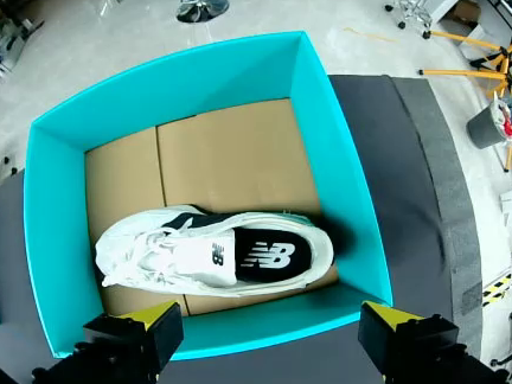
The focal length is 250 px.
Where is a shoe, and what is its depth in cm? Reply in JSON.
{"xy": [180, 249], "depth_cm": 23.2}
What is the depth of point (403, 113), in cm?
36.9
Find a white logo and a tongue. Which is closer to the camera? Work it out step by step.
White logo: at (270, 257), depth: about 27.8 cm
Tongue: at (204, 260), depth: about 22.8 cm
Depths: 22.8 < 27.8
Answer: tongue
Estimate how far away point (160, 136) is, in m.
0.335
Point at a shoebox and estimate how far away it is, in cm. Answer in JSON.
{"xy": [231, 125], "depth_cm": 34.2}
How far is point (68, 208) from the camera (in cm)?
27.1
